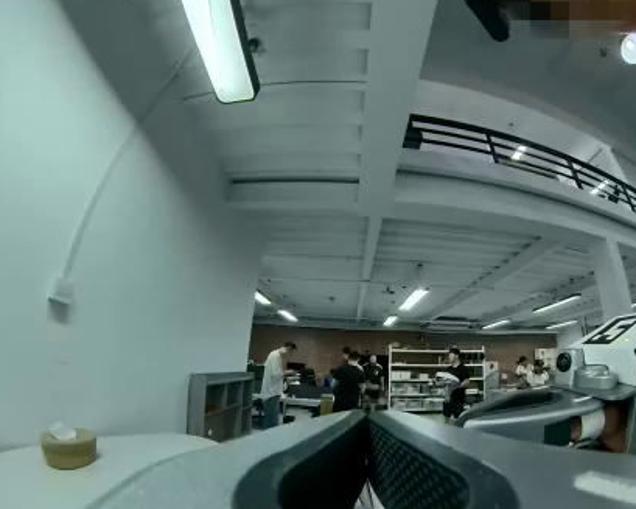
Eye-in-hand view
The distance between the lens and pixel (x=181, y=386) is 1.36 meters.
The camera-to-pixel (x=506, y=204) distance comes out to 1.56 meters.
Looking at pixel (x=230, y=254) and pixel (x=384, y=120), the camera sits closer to pixel (x=384, y=120).
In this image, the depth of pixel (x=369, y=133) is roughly 1.25 meters.
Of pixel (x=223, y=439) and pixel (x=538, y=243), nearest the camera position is pixel (x=223, y=439).
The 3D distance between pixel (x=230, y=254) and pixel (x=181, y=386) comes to 1.17 meters.
